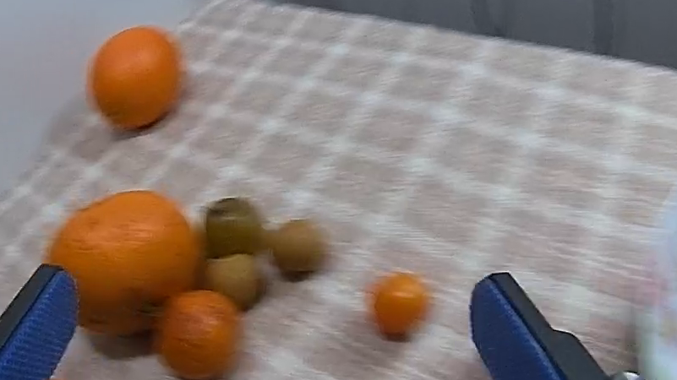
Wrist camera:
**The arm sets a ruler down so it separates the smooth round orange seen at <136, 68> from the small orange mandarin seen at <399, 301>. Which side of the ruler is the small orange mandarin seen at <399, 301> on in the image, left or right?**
right

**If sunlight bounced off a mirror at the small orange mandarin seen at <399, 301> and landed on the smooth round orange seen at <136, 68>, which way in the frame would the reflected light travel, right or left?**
left

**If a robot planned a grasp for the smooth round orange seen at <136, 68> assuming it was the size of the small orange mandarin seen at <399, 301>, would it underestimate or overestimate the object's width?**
underestimate

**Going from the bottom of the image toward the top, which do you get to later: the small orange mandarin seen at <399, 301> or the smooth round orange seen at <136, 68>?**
the smooth round orange

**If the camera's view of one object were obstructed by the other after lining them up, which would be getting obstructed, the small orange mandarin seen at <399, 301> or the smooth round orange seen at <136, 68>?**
the smooth round orange

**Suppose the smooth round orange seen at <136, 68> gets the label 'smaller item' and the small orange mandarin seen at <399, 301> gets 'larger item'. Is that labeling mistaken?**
yes

